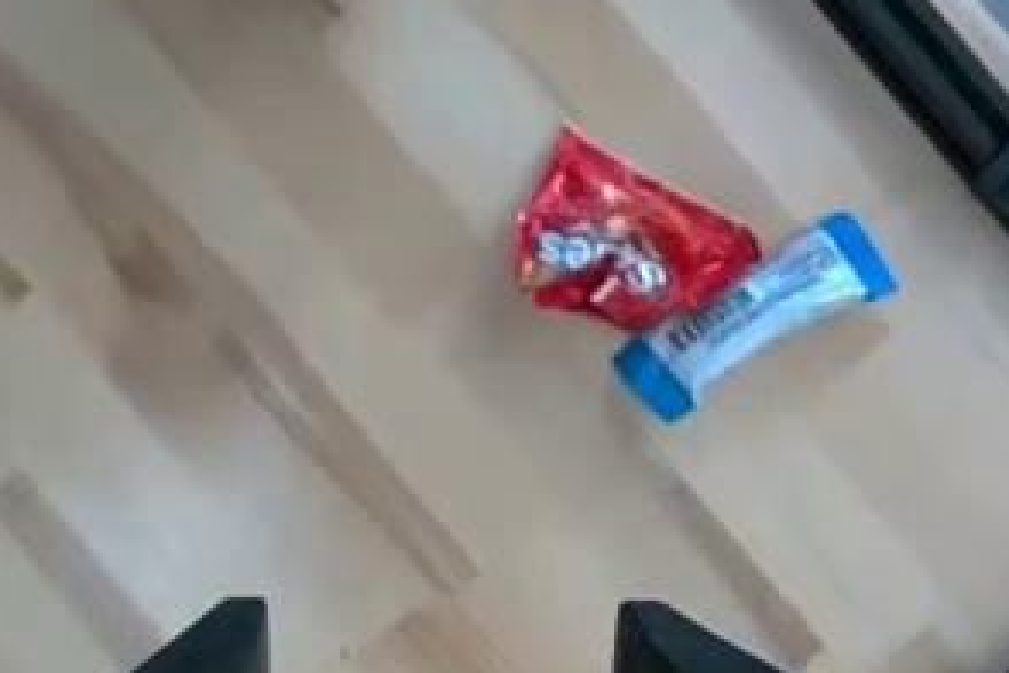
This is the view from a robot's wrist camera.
Could you tell me whether the red candy seen at (629, 255) would fit into a gap 10 cm wide?
[A] No
[B] Yes
B
Could you estimate how far the red candy seen at (629, 255) is from the camera?
[A] 37.2 cm
[B] 60.1 cm
[C] 97.0 cm
A
